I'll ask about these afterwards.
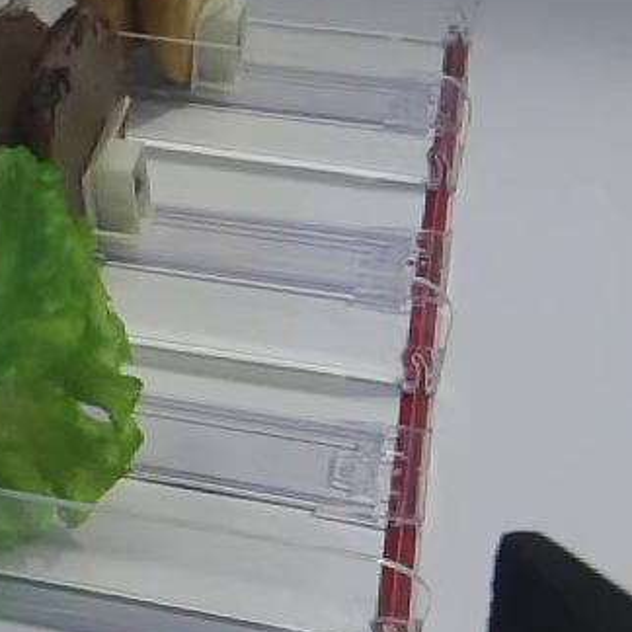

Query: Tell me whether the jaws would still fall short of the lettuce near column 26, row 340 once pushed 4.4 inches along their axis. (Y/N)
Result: Y
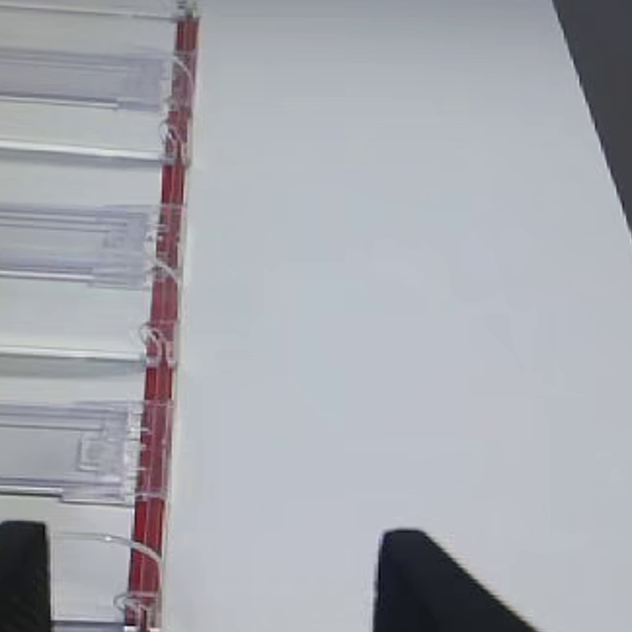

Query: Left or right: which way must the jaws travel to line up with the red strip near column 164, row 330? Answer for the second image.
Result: left
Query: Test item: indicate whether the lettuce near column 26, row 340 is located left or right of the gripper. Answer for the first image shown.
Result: left
